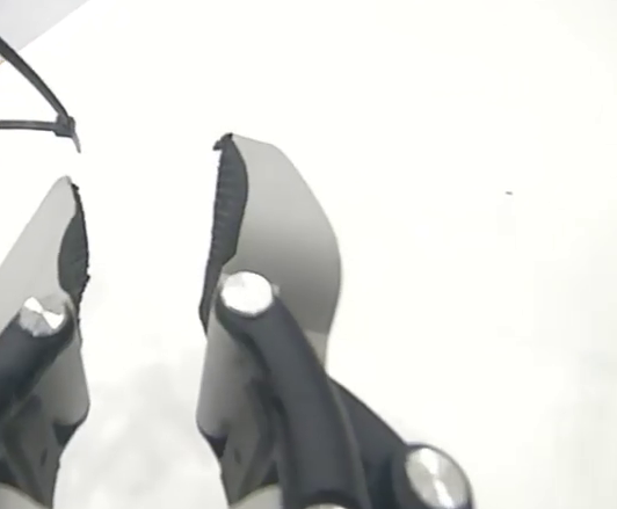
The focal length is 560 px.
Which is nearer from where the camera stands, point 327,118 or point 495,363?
point 495,363

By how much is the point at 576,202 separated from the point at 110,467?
27.1 cm

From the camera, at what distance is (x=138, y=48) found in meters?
0.497

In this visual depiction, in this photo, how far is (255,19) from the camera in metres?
0.492

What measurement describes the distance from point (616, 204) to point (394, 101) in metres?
0.141

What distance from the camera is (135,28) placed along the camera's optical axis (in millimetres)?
524

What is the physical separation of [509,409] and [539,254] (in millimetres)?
85

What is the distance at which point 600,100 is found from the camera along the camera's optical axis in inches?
14.36

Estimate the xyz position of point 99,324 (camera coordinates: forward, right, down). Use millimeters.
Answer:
(302, -124, 42)

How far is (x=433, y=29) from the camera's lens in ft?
1.436

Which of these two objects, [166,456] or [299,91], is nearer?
[166,456]

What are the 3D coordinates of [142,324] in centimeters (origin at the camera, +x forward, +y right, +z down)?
(30.0, -9.6, 4.0)

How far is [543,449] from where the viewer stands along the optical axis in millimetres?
248

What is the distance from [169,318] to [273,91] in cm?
21.3

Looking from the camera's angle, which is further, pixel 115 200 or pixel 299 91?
pixel 299 91

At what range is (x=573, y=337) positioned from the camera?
0.275m

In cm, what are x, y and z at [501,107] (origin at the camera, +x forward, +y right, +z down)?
(37.4, 11.6, -9.7)

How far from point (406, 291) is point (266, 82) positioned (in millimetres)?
220

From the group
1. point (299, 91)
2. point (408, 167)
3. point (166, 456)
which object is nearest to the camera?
point (166, 456)

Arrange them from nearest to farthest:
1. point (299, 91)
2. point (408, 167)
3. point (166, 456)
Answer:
point (166, 456), point (408, 167), point (299, 91)

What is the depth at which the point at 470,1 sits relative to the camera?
0.453 metres

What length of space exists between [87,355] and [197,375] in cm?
6.9

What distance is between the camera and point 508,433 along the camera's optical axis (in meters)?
0.253
